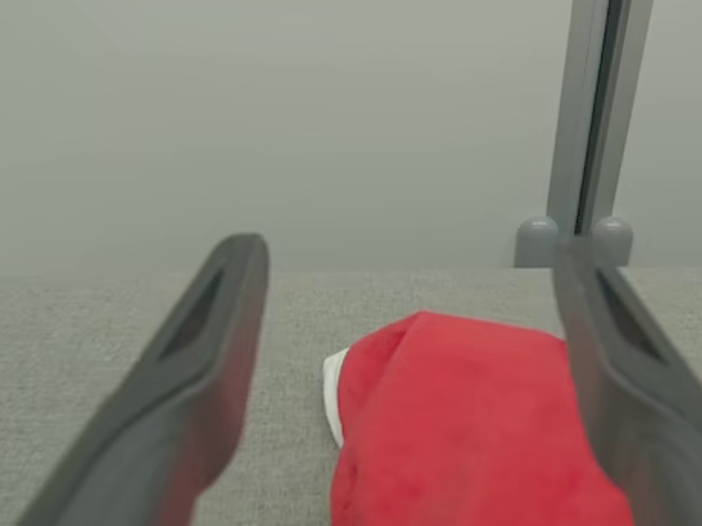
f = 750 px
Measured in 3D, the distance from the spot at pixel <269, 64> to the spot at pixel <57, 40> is 18 centimetres.
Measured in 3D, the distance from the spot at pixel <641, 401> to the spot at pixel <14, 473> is 26 centimetres.
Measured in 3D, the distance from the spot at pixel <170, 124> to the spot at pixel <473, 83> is 27 centimetres.
